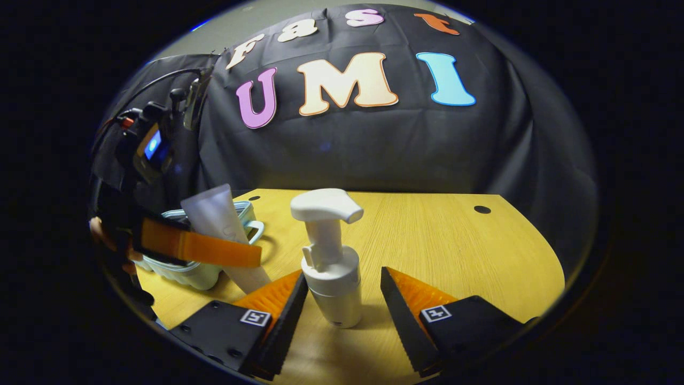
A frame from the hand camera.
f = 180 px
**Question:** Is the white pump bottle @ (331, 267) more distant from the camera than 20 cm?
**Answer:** nope

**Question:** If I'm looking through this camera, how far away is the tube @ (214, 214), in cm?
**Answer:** 11.6 cm

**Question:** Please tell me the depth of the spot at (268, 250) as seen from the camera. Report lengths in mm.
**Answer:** 354 mm

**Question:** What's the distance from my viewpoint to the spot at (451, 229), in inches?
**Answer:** 14.1 in

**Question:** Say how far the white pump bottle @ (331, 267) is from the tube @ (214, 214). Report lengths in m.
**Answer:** 0.111 m

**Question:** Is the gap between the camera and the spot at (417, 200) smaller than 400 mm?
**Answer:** nope

